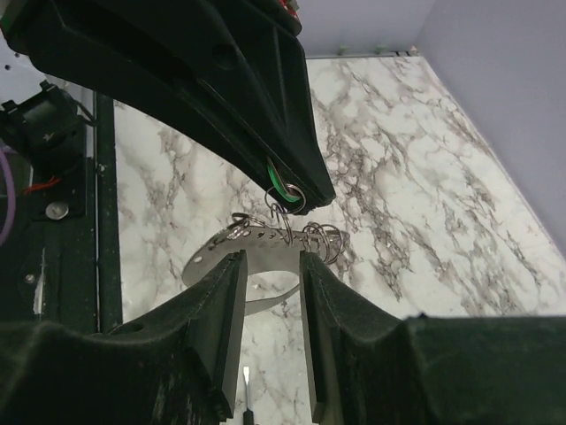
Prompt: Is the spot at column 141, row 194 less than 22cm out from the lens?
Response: No.

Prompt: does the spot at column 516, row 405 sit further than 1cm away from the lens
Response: Yes.

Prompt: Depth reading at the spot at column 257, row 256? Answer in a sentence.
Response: The spot at column 257, row 256 sits 16.9cm from the camera.

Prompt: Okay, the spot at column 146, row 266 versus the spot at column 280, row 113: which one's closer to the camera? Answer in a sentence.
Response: Between the spot at column 146, row 266 and the spot at column 280, row 113, the one closer to the camera is the spot at column 280, row 113.

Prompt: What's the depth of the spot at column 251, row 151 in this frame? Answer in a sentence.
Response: Relative to the camera, the spot at column 251, row 151 sits at a depth of 14.6cm.

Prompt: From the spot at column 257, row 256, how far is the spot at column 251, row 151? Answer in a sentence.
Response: The vector from the spot at column 257, row 256 to the spot at column 251, row 151 has a length of 5.2cm.

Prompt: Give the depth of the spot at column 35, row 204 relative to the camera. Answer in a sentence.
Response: Looking through the camera, the spot at column 35, row 204 is about 49.5cm away.

